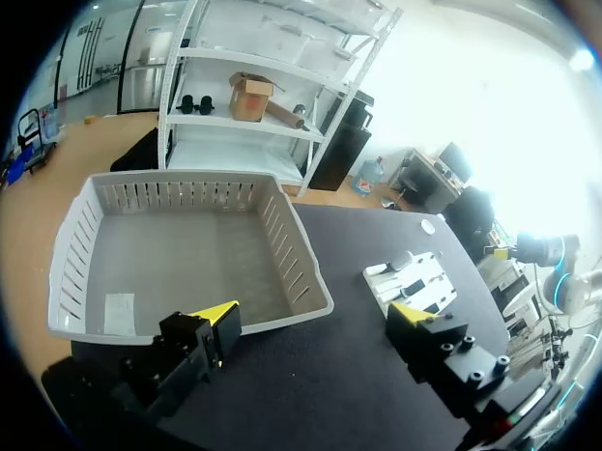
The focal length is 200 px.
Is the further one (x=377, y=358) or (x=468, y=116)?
(x=468, y=116)

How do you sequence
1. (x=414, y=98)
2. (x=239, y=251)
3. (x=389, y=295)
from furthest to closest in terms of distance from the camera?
(x=414, y=98) > (x=389, y=295) > (x=239, y=251)

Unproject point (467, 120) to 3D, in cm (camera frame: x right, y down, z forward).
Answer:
(244.1, -161.3, 195.9)

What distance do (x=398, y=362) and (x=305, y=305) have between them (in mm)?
192

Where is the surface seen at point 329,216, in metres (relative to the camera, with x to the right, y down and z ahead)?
(0.063, -0.019, 0.442)

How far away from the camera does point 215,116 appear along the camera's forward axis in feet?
3.329

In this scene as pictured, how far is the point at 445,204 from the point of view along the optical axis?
2.304 m

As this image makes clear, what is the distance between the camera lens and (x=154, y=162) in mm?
1137

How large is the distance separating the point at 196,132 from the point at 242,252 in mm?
1666

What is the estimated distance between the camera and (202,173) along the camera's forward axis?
11.21 inches

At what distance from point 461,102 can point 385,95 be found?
1.404 m

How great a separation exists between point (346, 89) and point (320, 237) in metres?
1.173

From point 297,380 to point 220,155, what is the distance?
164.1cm

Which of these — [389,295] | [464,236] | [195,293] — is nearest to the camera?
[195,293]

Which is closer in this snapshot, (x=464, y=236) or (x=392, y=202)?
(x=464, y=236)

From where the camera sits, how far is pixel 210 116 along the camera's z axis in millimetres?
991

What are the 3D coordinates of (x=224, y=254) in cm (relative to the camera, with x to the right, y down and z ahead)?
(-11.5, 4.3, 28.8)

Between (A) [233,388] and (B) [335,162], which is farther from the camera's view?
(B) [335,162]

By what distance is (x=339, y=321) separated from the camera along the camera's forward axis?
27.5 cm

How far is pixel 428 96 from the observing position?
5.486ft

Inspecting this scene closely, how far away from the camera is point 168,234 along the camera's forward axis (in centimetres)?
26.9

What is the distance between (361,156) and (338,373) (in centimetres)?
235.5

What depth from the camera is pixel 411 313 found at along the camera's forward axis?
7.9cm
